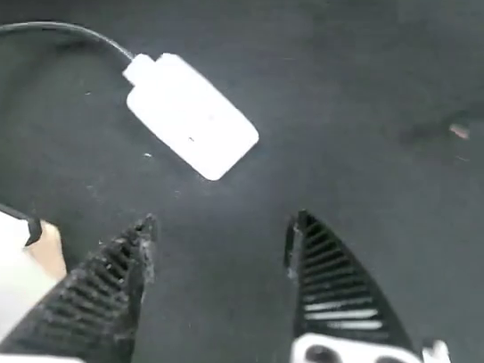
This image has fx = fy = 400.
1. What is the true length of the smooth white oblong block, not its size in pixels, in cm?
6.7
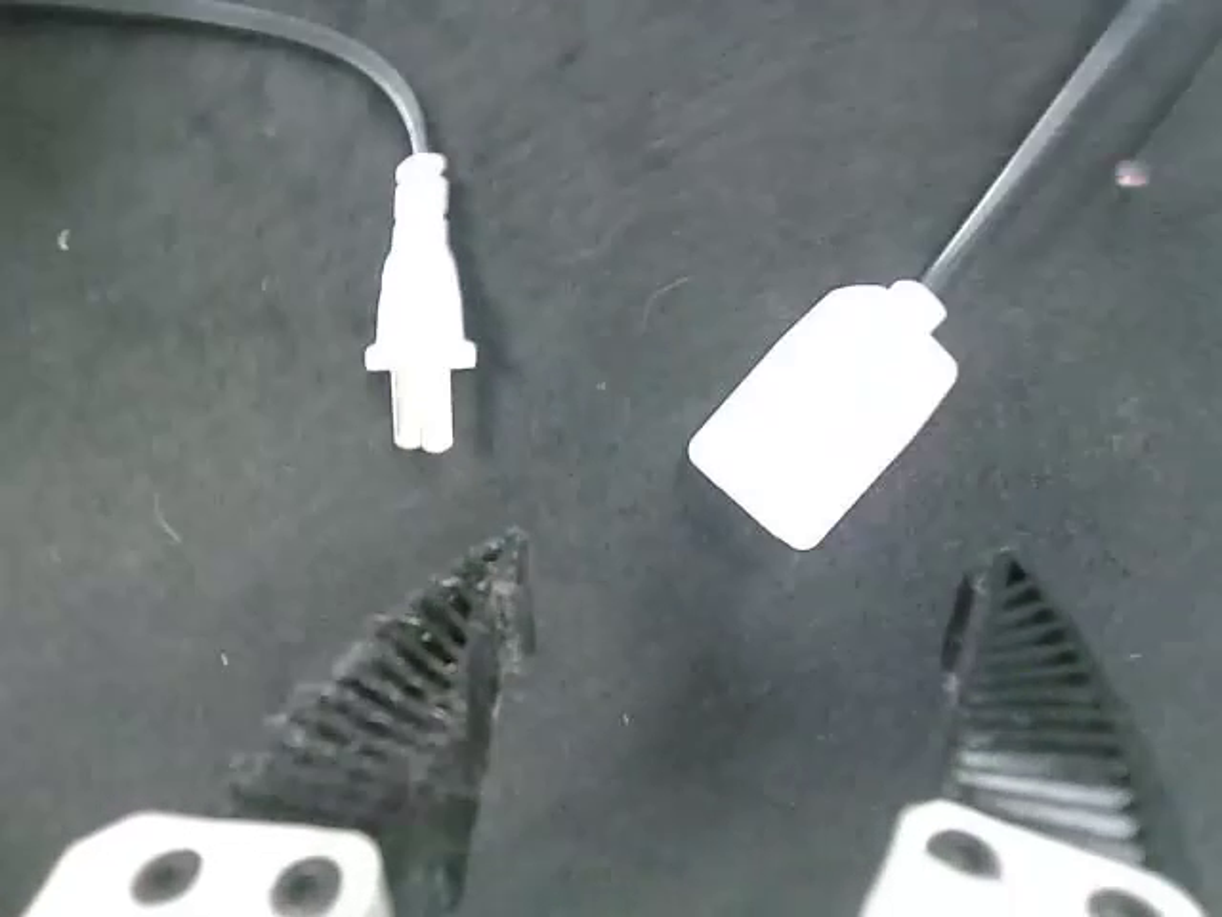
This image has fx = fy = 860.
2. What is the true length of the flat white outlet socket, not its size in pixels, in cm?
6.2
